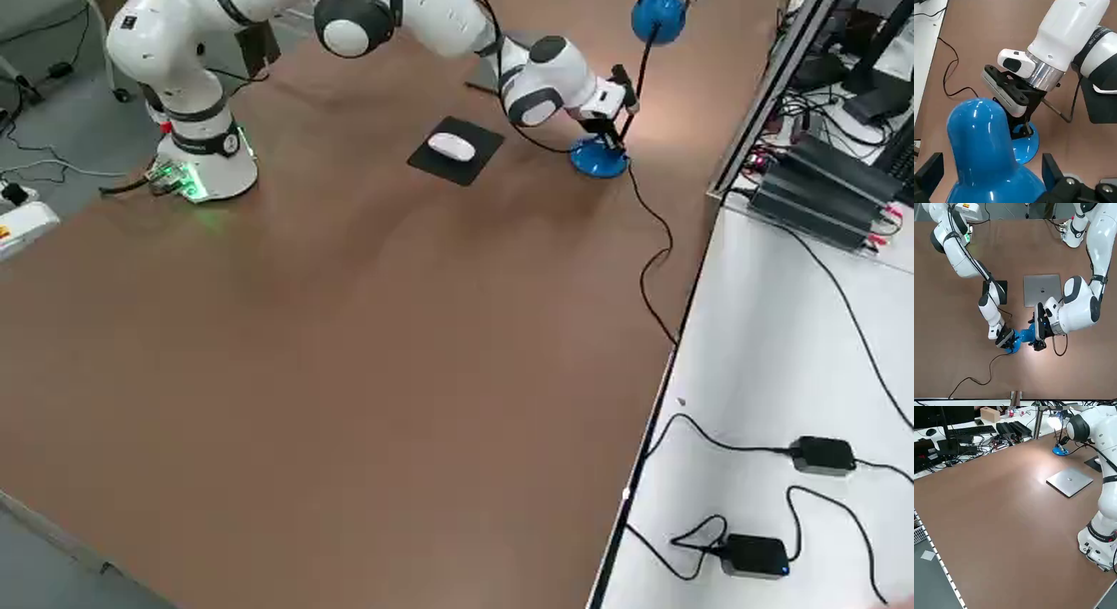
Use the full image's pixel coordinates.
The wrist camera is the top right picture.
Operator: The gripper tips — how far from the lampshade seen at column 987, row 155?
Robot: 2.0 centimeters.
